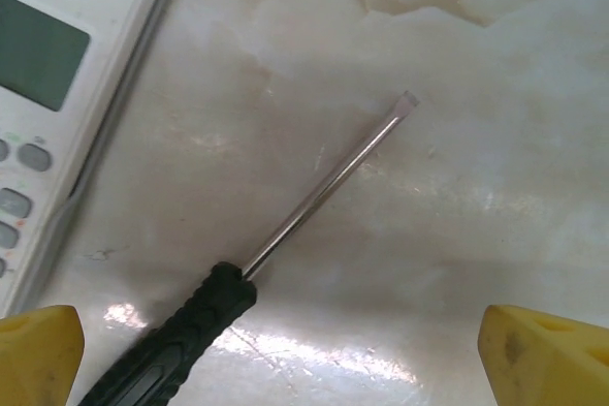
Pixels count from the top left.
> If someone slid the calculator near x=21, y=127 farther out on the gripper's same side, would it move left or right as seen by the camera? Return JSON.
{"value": "left"}
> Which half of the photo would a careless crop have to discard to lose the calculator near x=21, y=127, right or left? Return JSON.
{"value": "left"}
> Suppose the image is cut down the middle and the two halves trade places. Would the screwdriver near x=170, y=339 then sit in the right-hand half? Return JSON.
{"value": "yes"}
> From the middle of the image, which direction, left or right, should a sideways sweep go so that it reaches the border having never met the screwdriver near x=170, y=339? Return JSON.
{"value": "right"}
